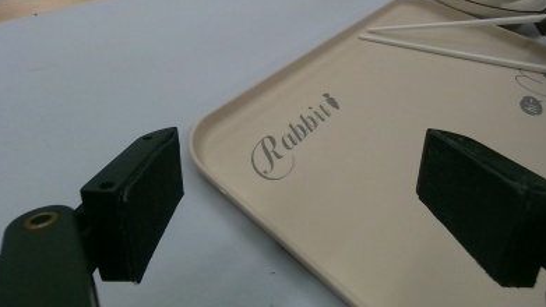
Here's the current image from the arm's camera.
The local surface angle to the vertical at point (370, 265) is 90 degrees.
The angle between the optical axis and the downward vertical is 39 degrees.
